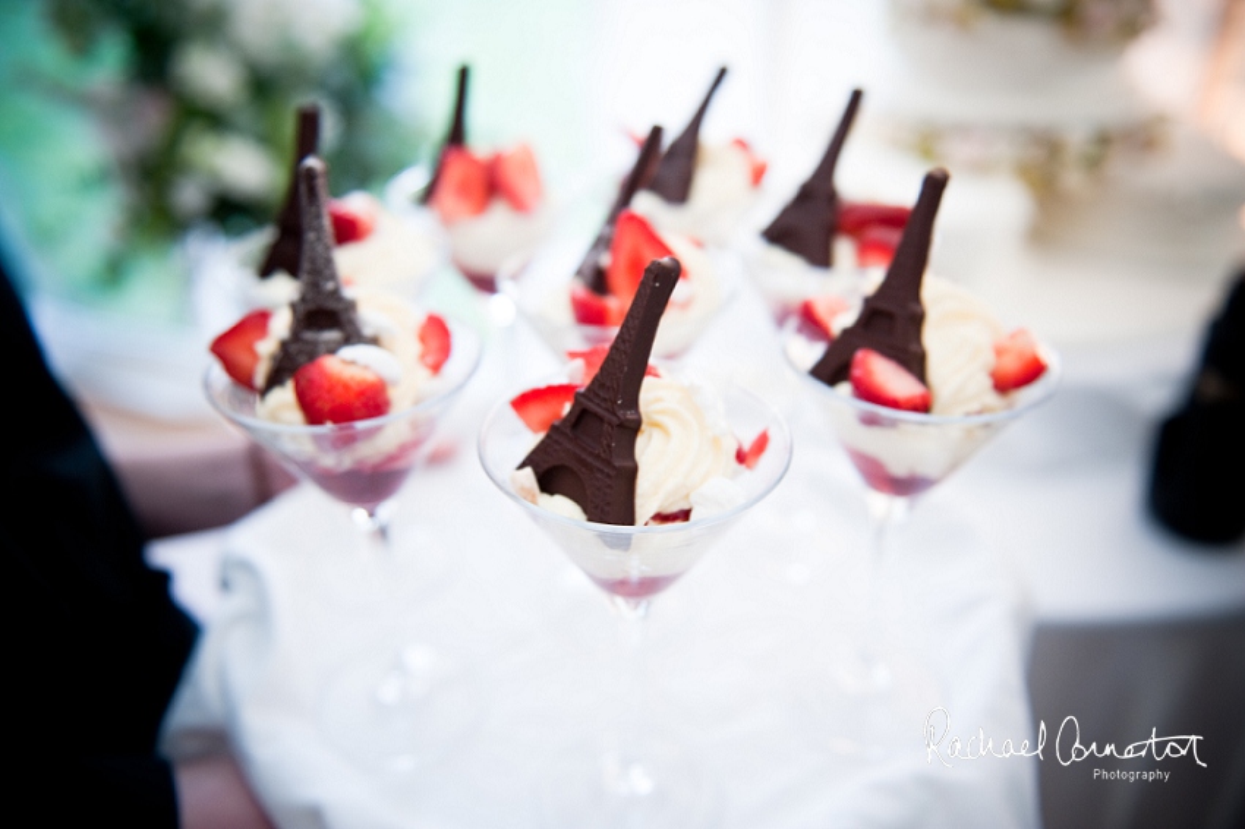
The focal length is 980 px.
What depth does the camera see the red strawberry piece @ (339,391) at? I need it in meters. 0.324 meters
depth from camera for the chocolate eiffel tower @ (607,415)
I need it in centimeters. 28.7 centimeters
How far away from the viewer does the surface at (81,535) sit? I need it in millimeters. 414 millimeters
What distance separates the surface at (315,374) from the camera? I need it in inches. 12.8 inches
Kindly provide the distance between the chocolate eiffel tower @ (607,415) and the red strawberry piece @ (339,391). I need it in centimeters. 9.7 centimeters
